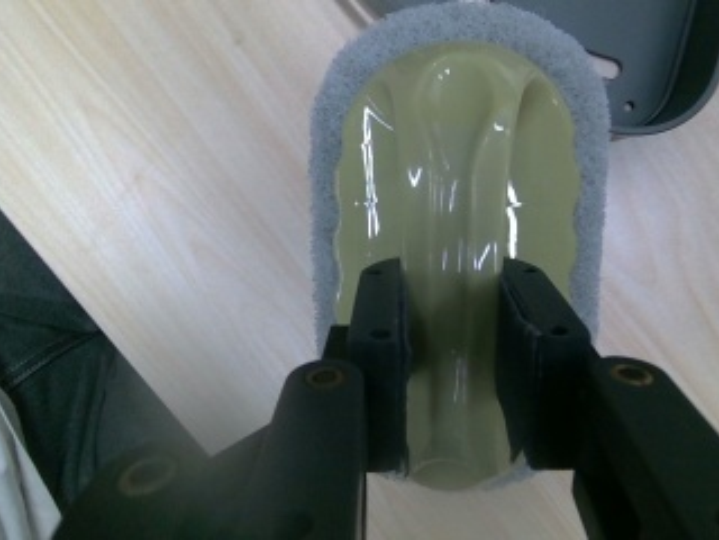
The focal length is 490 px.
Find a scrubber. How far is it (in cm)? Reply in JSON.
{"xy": [461, 115], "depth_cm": 9.6}
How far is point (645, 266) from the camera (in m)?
0.227
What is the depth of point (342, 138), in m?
0.113
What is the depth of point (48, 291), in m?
0.349
